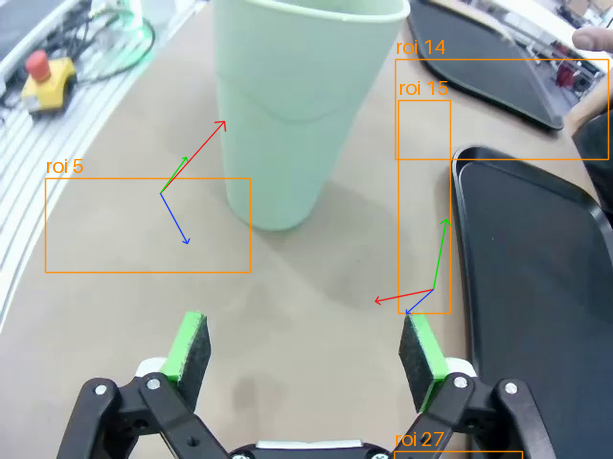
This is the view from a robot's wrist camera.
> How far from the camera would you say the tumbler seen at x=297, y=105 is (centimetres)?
13.9
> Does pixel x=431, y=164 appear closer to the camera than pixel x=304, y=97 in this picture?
nope
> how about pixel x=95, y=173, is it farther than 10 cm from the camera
yep
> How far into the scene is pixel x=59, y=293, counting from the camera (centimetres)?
18.6
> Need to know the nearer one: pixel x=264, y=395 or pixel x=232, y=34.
pixel x=232, y=34
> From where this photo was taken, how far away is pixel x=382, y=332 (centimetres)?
21.7
